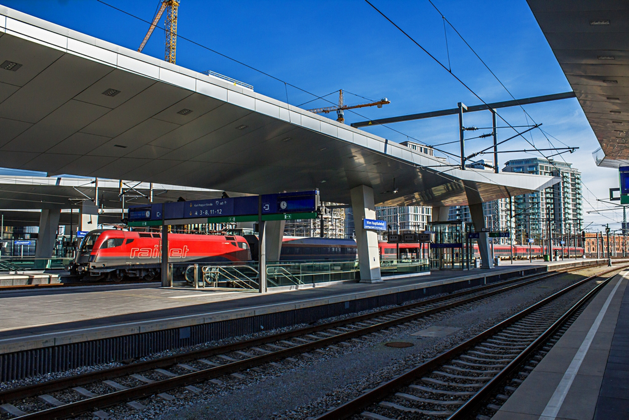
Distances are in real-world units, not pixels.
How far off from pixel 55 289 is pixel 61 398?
1483 cm

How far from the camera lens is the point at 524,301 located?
64.1ft

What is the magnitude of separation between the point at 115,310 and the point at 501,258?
76678mm

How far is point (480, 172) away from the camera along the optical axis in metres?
27.1

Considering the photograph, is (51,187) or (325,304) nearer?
(325,304)

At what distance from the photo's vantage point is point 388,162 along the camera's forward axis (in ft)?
64.4

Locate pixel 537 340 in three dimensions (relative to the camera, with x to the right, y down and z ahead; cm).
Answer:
(504, 294, 1008)

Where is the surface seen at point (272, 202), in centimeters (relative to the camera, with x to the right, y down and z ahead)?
(-163, -27, 1716)

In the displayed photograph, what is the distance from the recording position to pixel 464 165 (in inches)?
782

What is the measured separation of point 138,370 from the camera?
802 centimetres

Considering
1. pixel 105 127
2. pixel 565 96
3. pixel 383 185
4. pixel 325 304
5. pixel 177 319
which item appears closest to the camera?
pixel 177 319

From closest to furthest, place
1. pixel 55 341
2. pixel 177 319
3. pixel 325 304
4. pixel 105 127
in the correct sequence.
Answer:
pixel 55 341 < pixel 177 319 < pixel 105 127 < pixel 325 304

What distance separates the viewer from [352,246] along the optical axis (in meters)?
46.2

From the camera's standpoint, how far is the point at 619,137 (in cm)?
1600

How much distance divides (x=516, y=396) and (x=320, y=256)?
36.6 m

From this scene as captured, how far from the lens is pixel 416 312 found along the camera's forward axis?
15742 millimetres

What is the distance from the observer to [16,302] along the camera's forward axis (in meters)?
14.5

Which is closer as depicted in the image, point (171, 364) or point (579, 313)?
point (171, 364)

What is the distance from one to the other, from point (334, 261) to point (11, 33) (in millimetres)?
17426

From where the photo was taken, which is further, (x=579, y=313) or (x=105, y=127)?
(x=579, y=313)

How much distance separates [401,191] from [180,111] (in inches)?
771

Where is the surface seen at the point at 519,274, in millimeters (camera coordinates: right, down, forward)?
(18254, 5717, 39781)

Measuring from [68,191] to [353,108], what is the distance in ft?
173
